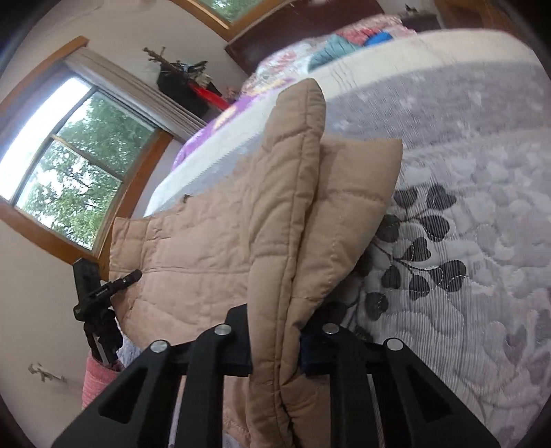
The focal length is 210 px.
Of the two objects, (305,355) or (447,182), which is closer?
(305,355)

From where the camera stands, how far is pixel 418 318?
103 millimetres

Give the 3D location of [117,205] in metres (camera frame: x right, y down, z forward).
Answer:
(-1.241, -0.240, 1.314)

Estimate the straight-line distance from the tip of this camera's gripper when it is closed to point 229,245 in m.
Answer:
0.090

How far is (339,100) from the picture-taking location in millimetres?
242

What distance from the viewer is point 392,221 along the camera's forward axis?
0.454 feet

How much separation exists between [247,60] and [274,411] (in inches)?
109.75

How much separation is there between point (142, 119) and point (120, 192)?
806mm

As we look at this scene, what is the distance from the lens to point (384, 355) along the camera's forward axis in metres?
0.065

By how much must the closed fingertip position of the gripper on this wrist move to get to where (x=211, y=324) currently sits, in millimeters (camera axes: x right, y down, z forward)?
(-56, 39, 36)

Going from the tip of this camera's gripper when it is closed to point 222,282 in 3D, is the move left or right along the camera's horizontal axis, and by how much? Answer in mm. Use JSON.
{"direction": "left", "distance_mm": 49}

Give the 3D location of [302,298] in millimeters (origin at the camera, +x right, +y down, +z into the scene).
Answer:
(11, 27, 86)

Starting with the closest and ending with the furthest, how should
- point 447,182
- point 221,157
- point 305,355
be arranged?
point 305,355 → point 447,182 → point 221,157

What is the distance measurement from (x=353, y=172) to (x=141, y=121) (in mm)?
2267

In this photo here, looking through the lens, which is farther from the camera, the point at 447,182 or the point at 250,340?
the point at 447,182

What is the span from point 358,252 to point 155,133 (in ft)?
7.177

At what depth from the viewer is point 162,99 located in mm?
1465

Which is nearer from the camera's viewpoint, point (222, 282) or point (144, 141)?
point (222, 282)

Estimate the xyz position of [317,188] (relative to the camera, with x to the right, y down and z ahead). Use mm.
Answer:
(21, -24, 104)

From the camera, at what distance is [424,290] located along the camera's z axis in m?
0.107

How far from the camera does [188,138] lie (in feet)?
5.672

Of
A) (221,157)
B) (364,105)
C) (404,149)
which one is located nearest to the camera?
(404,149)

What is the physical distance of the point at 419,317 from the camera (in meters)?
0.102

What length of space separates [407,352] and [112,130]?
7.374 feet

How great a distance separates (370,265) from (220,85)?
2767 mm

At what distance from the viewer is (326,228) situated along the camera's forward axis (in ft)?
0.311

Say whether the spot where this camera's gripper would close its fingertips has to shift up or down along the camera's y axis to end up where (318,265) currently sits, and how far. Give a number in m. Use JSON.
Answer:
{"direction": "up", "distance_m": 0.024}
